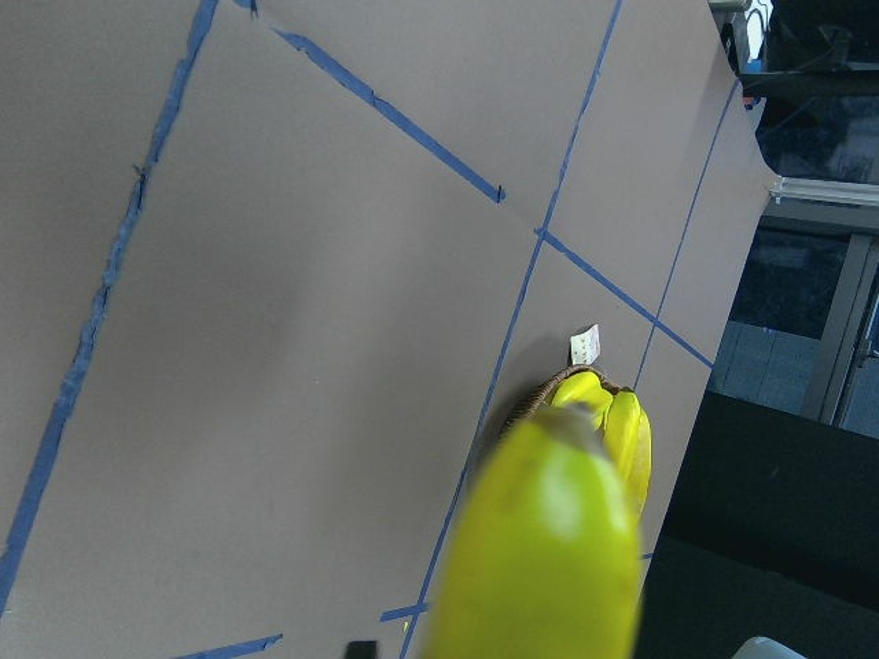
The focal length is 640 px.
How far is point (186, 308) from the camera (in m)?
0.361
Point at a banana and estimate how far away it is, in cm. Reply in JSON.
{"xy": [541, 580], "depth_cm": 12.9}
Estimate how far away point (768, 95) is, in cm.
115.3
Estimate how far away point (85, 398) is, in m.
0.329
